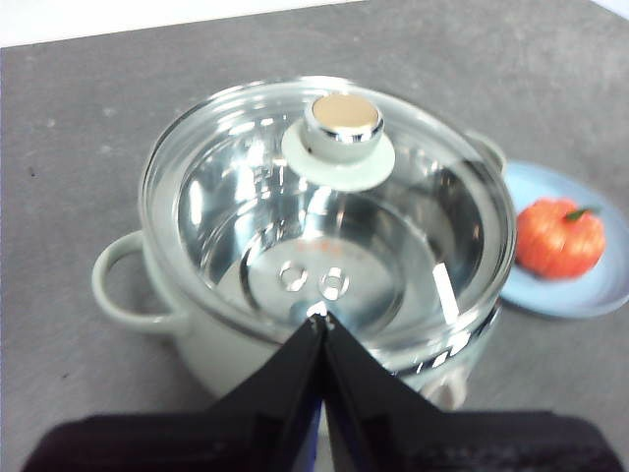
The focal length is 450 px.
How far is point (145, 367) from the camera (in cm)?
35.5
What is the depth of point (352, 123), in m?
0.248
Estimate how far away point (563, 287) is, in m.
0.419
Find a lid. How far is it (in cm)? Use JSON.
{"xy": [339, 148], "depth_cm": 24.6}
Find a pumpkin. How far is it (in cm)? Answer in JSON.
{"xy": [560, 237], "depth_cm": 39.2}
